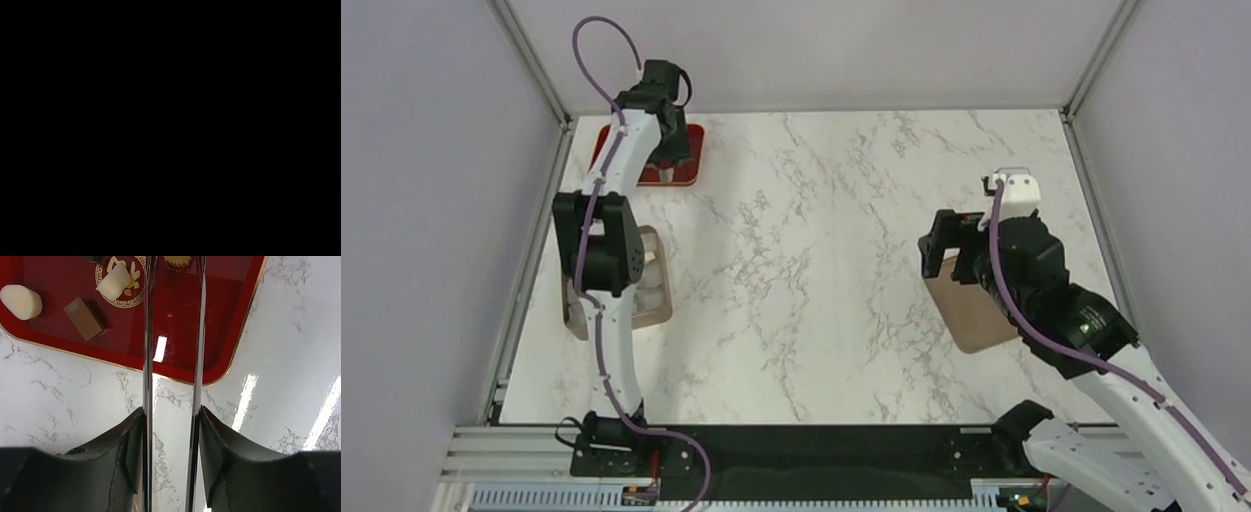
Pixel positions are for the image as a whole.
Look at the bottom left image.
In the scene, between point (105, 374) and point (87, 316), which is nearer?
point (87, 316)

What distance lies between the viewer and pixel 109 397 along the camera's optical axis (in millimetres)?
244

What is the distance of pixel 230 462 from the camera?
0.061 metres

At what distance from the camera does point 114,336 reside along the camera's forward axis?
0.714ft

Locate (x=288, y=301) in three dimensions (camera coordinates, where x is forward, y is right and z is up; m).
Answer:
(0.193, 0.106, 0.077)

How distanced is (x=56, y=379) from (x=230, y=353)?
0.197m

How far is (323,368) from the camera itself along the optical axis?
0.209 meters

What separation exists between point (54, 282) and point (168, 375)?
0.484 feet

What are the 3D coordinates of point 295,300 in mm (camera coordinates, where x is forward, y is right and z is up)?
(192, 113, 78)

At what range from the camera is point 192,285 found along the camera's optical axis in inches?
7.66

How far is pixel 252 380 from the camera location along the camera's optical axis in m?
0.220

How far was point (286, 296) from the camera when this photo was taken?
19.2 cm

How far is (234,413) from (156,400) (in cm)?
8.9

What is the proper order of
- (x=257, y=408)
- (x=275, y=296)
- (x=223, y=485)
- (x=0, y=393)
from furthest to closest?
(x=0, y=393), (x=257, y=408), (x=275, y=296), (x=223, y=485)

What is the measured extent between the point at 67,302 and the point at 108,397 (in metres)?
0.109

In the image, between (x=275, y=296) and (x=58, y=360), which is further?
(x=58, y=360)

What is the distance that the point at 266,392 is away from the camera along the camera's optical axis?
22.2 cm
